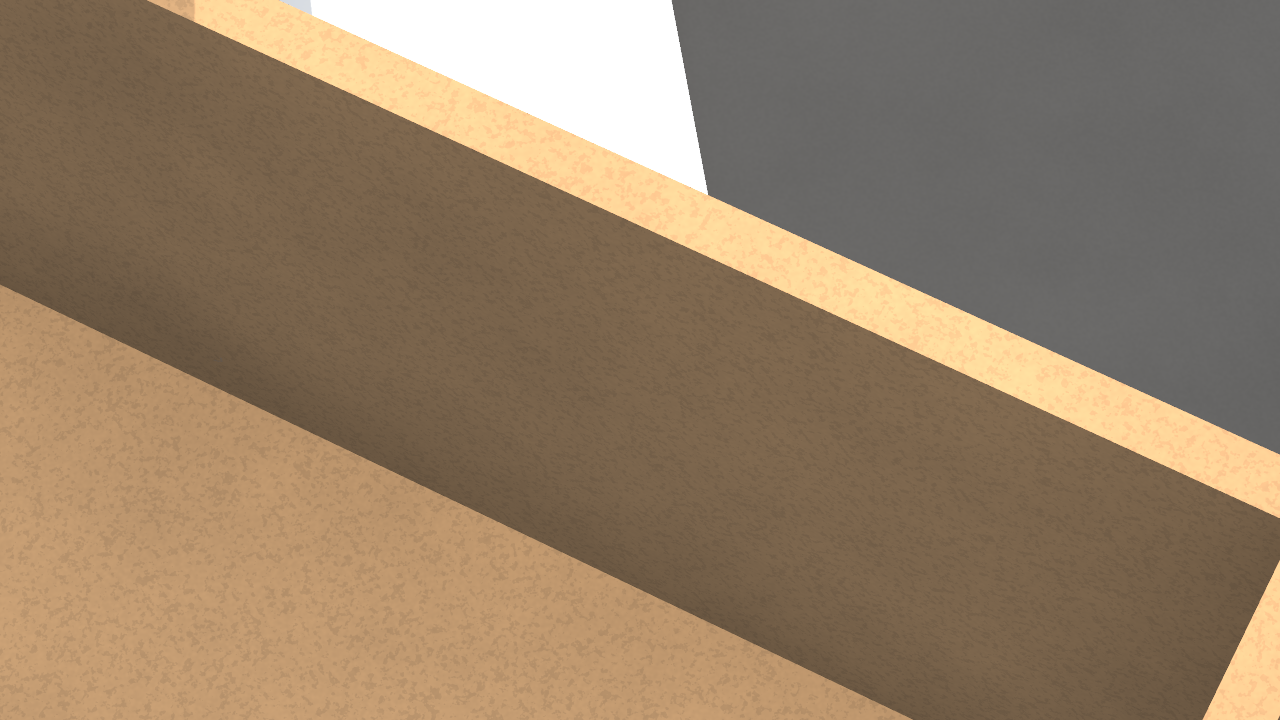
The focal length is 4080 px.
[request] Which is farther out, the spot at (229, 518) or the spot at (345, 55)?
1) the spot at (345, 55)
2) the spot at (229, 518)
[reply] 2) the spot at (229, 518)
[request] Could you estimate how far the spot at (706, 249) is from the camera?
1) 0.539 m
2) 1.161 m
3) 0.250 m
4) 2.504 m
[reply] 1) 0.539 m
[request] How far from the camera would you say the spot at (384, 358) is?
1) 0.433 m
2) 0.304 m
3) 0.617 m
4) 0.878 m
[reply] 3) 0.617 m
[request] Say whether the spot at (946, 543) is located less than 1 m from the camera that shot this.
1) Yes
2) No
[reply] 1) Yes
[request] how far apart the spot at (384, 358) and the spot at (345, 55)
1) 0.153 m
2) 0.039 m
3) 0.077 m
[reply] 3) 0.077 m
